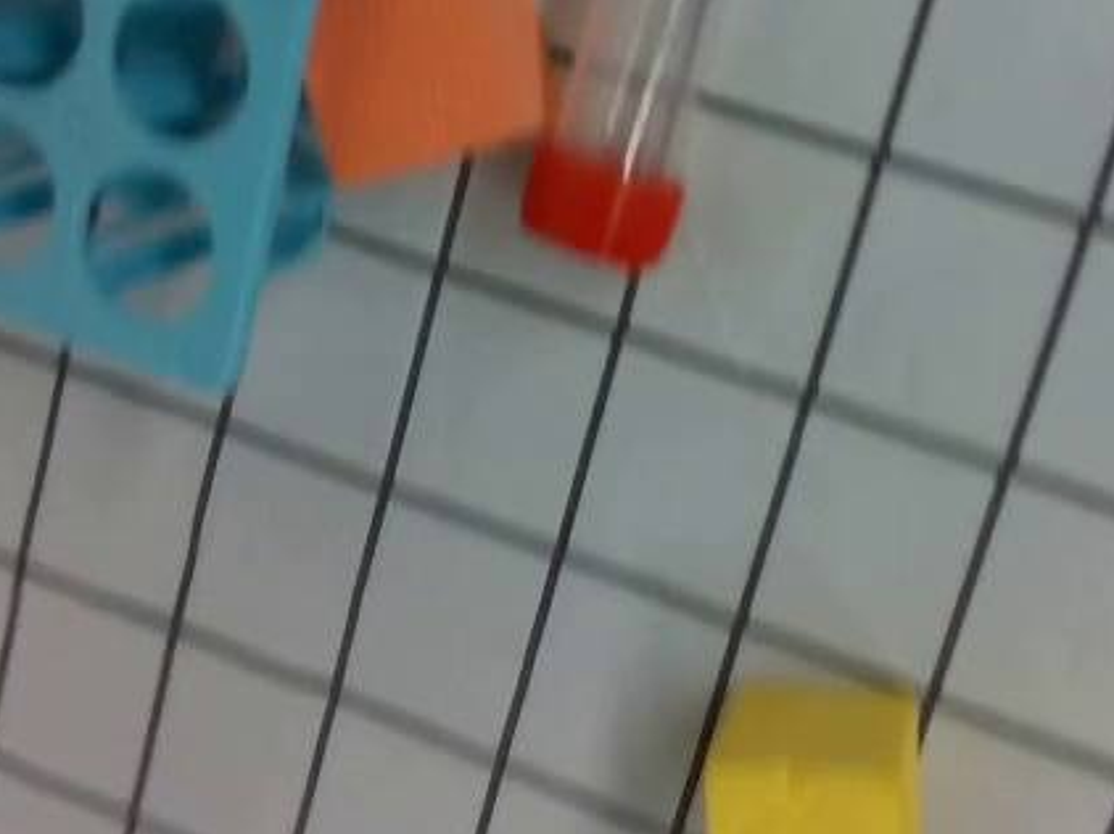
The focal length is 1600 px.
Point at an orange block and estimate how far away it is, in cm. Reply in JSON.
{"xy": [428, 62], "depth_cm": 27.7}
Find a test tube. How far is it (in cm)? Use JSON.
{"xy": [603, 193], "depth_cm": 29.1}
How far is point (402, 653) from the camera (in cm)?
33.4
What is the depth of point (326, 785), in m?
0.342
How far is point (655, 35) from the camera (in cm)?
30.3
